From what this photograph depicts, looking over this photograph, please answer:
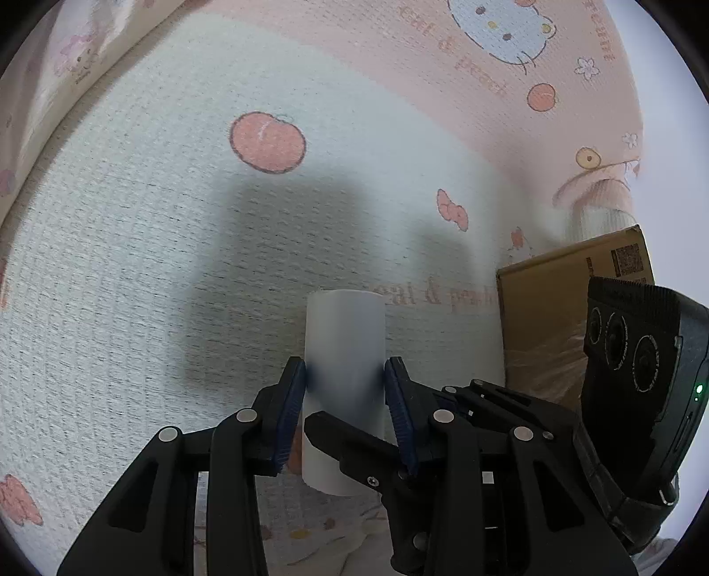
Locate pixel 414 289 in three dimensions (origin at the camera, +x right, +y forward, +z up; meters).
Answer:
(0.051, 0.211, 0.003)

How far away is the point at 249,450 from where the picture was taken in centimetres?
6.5

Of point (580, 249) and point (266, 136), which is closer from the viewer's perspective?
point (266, 136)

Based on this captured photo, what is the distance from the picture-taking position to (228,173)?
0.457ft

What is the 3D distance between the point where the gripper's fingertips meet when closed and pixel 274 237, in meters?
0.082

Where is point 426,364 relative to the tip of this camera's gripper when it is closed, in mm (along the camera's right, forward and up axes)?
(60, 74, -21)

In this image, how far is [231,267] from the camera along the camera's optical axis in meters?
0.133

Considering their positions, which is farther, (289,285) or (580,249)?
(580,249)

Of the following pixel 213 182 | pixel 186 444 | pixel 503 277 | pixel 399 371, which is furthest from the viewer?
pixel 503 277

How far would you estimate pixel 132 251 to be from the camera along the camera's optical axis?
103 mm

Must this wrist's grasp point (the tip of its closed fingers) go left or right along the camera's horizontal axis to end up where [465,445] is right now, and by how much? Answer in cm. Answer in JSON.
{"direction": "right", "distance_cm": 3.3}

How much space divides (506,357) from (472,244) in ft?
0.463

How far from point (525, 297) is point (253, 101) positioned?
0.327m

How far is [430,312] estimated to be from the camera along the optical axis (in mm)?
217

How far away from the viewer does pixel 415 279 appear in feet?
0.701

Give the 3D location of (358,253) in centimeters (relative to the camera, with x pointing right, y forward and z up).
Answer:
(0.6, 18.5, 2.7)

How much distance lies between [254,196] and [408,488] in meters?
0.160

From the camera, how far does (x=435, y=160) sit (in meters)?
0.272

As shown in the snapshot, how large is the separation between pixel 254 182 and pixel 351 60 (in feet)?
0.700

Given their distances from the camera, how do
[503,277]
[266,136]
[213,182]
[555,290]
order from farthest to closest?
[503,277]
[555,290]
[266,136]
[213,182]

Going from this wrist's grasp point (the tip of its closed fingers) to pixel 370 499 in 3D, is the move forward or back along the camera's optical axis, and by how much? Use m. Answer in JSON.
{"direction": "forward", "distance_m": 0.022}

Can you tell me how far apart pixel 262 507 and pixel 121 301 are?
134 millimetres

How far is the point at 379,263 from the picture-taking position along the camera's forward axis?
194mm

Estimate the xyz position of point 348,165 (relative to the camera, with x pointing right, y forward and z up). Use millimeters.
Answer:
(-1, 195, 99)

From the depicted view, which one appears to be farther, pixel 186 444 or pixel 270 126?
pixel 270 126

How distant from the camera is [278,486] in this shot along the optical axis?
0.123m

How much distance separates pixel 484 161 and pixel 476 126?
0.193 ft
